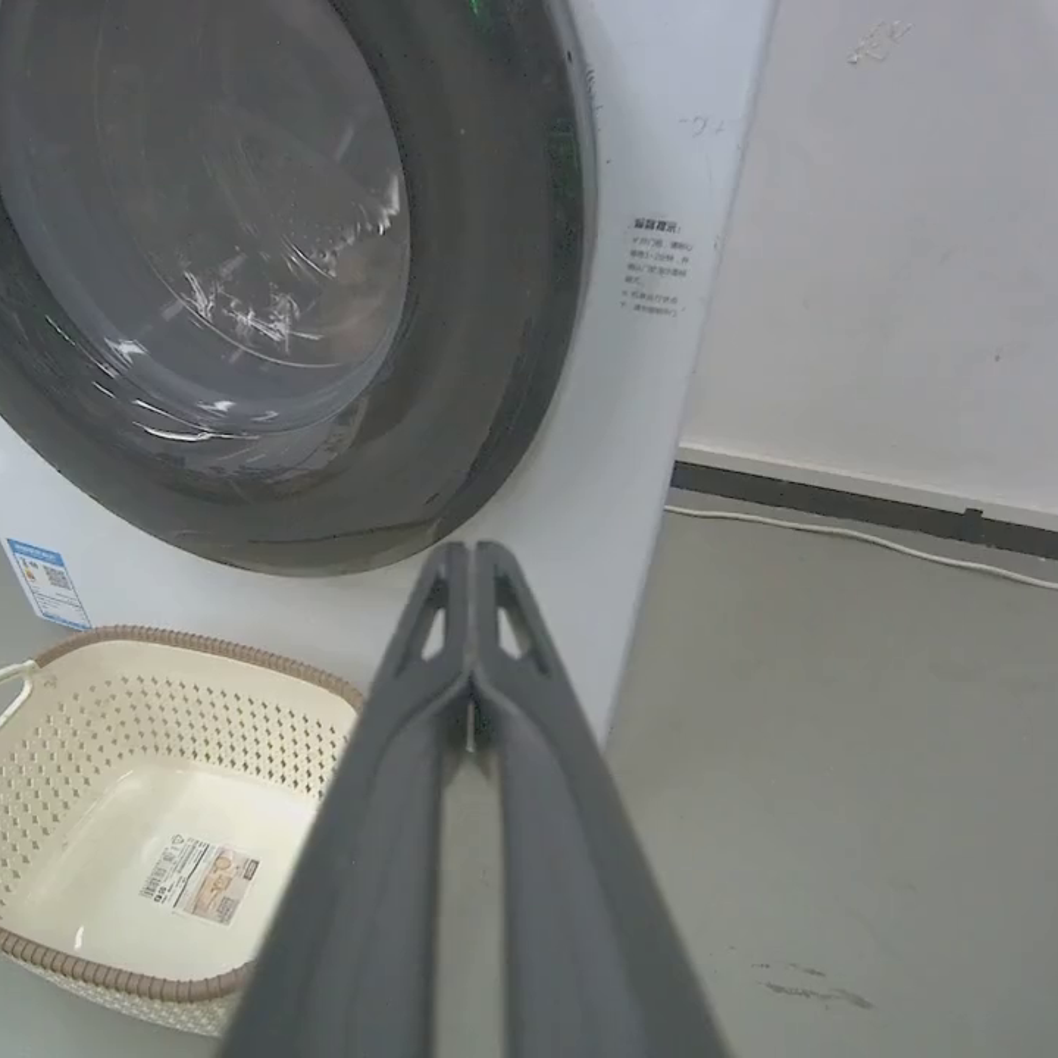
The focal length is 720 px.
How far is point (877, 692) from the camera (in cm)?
74.0
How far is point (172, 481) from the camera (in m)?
0.507
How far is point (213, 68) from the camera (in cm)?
41.5
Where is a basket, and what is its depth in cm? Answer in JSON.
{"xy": [94, 847], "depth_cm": 59.4}
